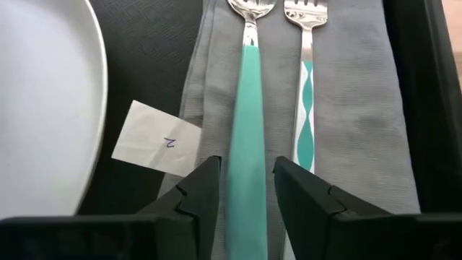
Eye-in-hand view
To move the white paper tag at column 155, row 138 off the picture by the shortest route, should it be slid right or left? left
If this photo were printed mirror-reversed across a two-page spread, which page would the teal-and-white handle be on, left or right? left
Suppose a gust pushed the teal-and-white handle rightward in the camera's view. Would that bring it nearer to the white paper tag at column 155, row 138 side to side? no
